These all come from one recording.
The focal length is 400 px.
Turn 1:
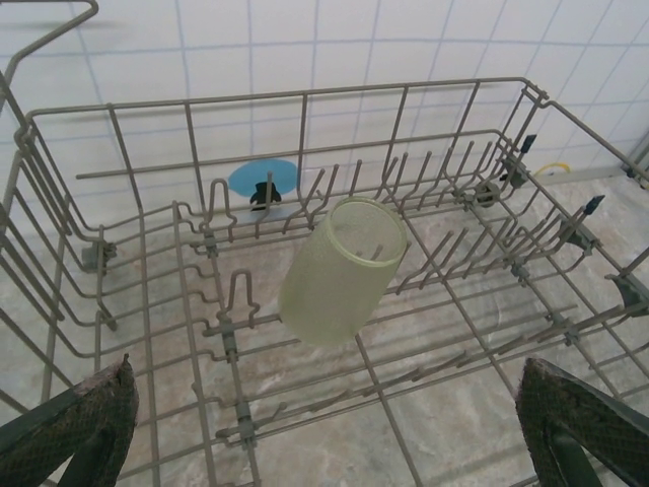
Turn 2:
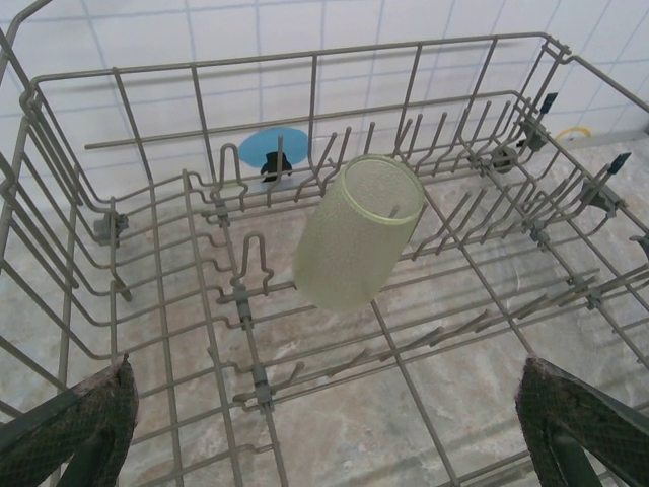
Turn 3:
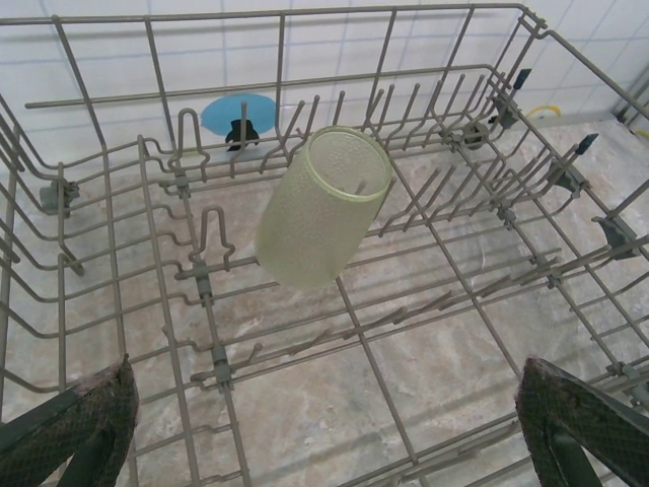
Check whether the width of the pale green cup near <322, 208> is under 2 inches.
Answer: No
